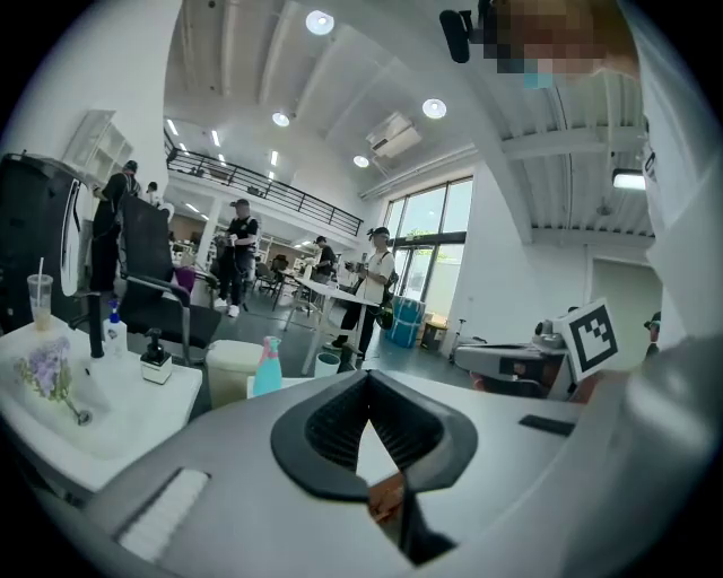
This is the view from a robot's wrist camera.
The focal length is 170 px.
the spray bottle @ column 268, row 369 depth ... 39.9 centimeters
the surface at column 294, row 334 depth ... 210.7 centimeters
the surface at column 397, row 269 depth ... 515.4 centimeters
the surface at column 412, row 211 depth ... 511.0 centimeters
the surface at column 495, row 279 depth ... 265.9 centimeters
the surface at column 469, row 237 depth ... 320.1 centimeters
